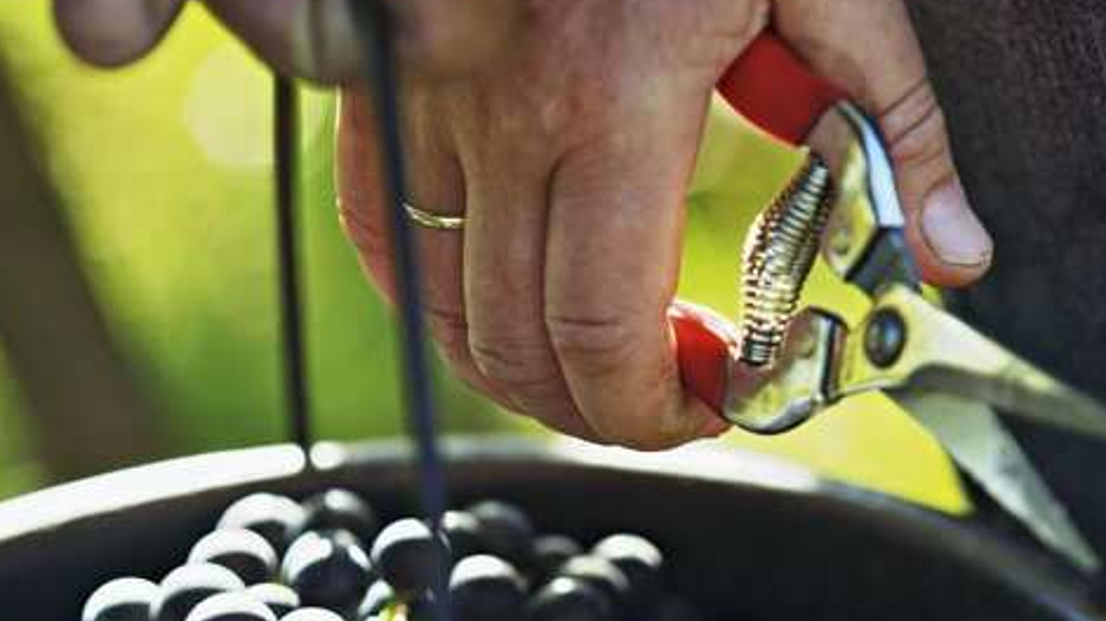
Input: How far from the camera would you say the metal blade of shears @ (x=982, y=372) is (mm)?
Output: Close to 584 mm.
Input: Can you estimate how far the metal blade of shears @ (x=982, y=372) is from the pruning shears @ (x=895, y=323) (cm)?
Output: Roughly 1.7 cm.
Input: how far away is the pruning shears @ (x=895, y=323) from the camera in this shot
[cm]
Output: Approximately 58.2 cm.
